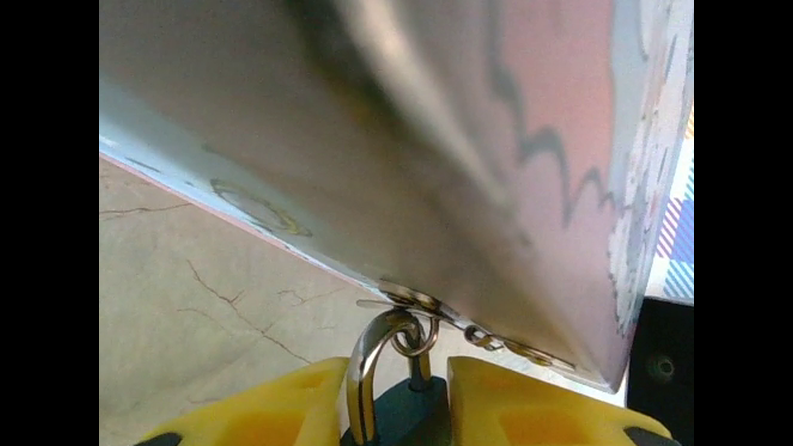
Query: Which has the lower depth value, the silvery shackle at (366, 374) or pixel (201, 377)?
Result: The silvery shackle at (366, 374)
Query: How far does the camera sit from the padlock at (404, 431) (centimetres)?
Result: 8 centimeters
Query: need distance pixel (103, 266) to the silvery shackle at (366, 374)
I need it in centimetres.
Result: 5 centimeters
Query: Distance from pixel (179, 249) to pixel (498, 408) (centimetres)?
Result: 6 centimeters
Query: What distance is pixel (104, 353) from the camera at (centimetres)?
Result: 8 centimeters
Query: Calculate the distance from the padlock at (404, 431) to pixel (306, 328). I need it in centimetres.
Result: 6 centimeters
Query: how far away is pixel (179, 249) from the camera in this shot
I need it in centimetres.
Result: 9 centimeters
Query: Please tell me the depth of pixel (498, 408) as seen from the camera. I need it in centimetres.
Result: 7 centimeters
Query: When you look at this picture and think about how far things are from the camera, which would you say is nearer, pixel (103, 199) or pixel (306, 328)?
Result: Pixel (103, 199)
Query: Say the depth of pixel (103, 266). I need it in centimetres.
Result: 8 centimeters
